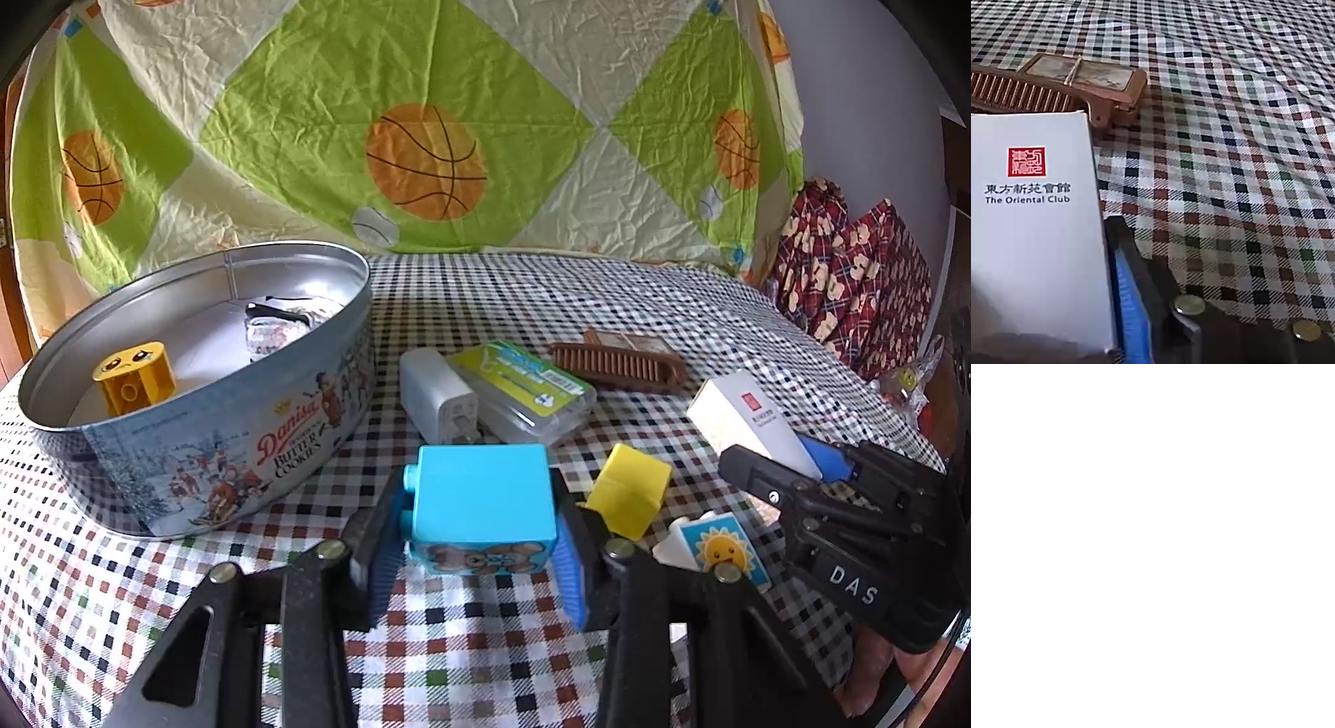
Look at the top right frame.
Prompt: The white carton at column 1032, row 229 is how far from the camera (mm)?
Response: about 102 mm

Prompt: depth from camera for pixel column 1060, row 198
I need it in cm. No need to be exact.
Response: about 11 cm

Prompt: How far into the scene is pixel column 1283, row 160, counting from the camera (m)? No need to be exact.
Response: about 0.22 m

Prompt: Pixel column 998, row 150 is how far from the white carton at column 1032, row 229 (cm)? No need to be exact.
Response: about 3 cm

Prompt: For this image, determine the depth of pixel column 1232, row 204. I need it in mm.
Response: about 189 mm

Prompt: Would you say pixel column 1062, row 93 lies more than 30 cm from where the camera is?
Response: no

